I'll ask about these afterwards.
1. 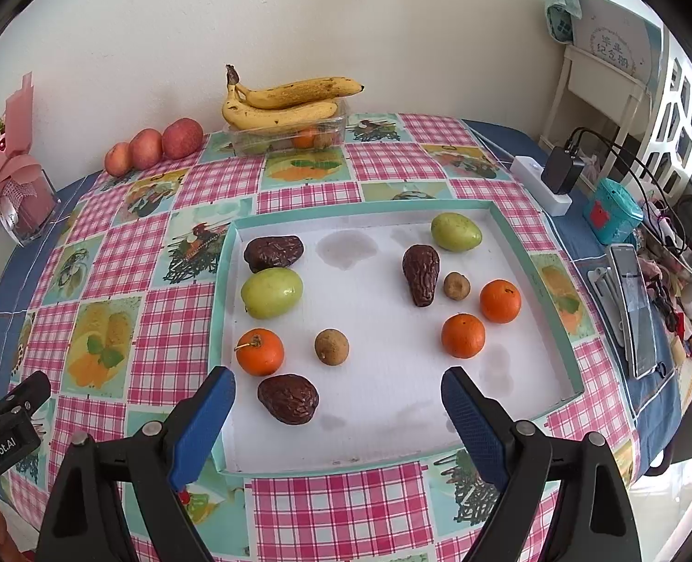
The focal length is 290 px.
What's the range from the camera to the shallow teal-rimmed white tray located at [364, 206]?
269 millimetres
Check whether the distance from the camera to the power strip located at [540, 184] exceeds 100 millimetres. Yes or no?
yes
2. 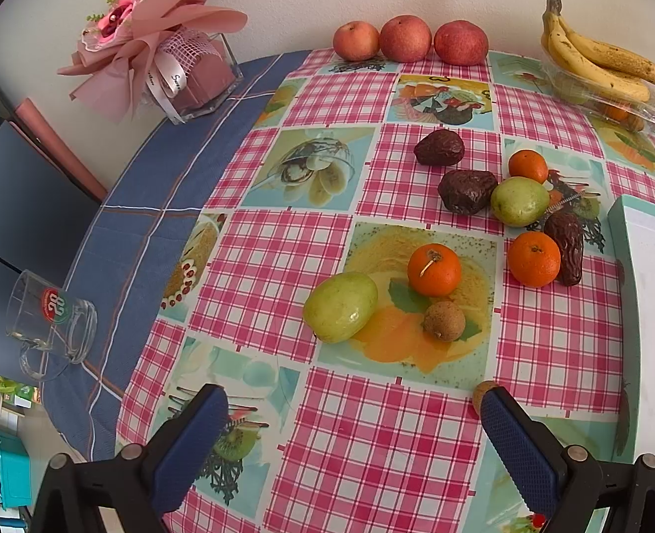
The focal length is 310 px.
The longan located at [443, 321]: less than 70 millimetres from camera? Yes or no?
no
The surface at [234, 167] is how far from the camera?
317 millimetres
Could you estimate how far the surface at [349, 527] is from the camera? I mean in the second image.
133 millimetres
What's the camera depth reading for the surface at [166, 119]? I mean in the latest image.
468 millimetres
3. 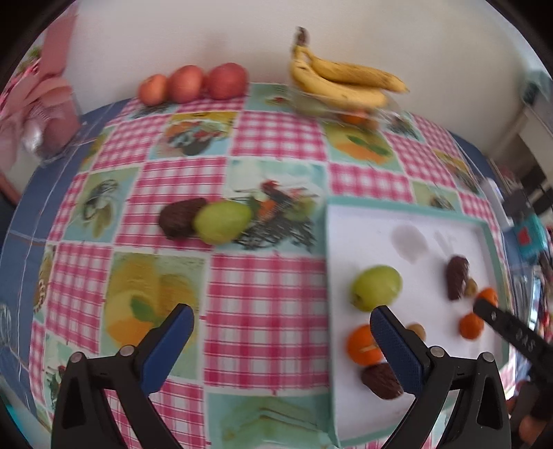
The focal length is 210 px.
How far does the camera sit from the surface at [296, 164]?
234 millimetres
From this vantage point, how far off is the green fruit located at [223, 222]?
167 millimetres
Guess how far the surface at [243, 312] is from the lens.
169 millimetres
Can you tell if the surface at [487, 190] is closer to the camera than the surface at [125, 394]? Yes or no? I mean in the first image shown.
no
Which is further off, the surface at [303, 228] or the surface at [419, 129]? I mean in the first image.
the surface at [419, 129]
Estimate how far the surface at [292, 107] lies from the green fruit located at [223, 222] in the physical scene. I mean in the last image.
255 millimetres
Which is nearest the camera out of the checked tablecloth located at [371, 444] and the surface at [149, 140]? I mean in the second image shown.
the checked tablecloth located at [371, 444]
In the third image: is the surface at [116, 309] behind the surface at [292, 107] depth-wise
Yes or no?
no
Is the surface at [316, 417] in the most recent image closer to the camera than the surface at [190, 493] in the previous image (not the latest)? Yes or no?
yes
